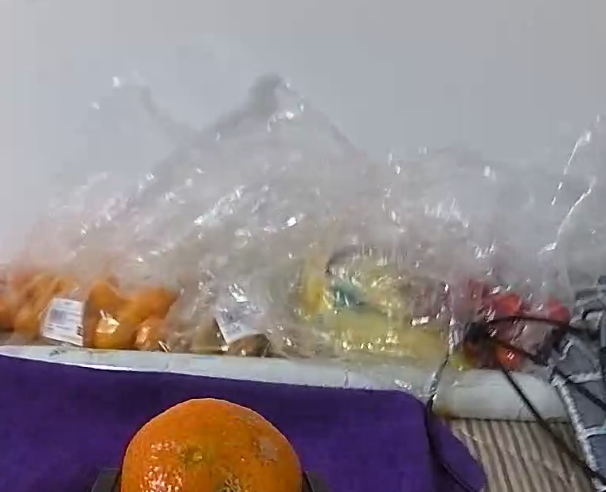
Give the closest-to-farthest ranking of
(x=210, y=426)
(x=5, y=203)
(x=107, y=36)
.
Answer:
(x=210, y=426), (x=107, y=36), (x=5, y=203)

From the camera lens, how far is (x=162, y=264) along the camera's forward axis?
0.404 metres

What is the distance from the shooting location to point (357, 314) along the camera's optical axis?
13.10 inches

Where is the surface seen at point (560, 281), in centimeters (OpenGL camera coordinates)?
(22.2, -1.8, -38.0)

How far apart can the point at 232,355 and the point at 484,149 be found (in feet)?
0.956

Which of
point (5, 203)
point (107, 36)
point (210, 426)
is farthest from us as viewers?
point (5, 203)

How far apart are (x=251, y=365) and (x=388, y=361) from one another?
3.54 inches

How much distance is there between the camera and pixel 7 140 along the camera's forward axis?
1.377ft

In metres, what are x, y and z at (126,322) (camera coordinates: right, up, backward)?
(-0.142, -0.060, -0.374)

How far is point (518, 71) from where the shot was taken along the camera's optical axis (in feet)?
1.320

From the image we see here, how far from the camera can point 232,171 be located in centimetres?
40.3

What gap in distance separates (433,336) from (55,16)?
1.369 feet

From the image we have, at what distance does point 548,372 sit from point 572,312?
0.078m

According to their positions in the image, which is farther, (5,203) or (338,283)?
(5,203)

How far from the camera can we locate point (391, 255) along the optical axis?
0.355 meters

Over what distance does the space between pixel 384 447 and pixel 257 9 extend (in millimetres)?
352

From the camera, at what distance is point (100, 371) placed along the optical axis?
30.1 centimetres

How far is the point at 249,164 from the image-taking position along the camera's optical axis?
0.403m

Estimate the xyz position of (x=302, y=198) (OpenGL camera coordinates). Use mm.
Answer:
(0, 37, -381)

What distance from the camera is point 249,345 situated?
0.343 m

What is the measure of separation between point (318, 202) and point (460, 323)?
0.463 ft

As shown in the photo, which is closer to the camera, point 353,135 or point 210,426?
point 210,426

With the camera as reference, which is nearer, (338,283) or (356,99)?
(338,283)
